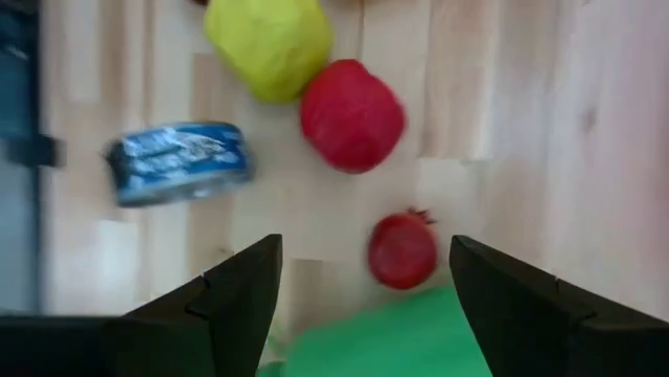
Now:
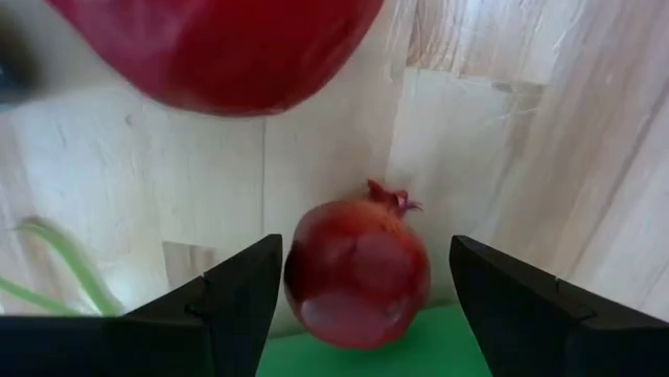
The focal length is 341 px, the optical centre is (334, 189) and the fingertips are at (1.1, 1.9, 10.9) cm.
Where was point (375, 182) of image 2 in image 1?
[411, 207]
